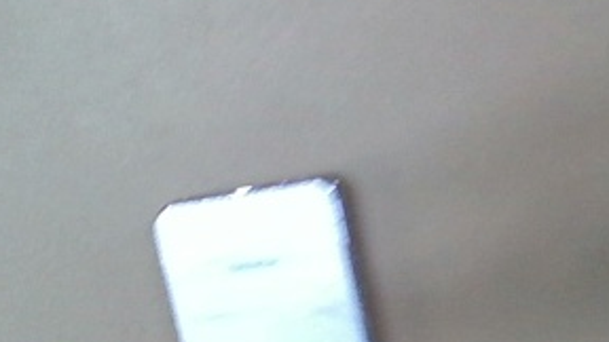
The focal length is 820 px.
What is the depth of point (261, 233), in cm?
33.2
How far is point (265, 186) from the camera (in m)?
0.34
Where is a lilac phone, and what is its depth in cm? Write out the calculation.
Pixel: (265, 292)
Opposite edges: (173, 313), (359, 274)
Span in the image = √((359 - 173)² + (313 - 274)²) = 190 px
True span ≈ 8.0 cm
Depth = focal length × true span / span in the image = 820 × 8.0 / 190 = 34.5 cm
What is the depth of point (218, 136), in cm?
33.8
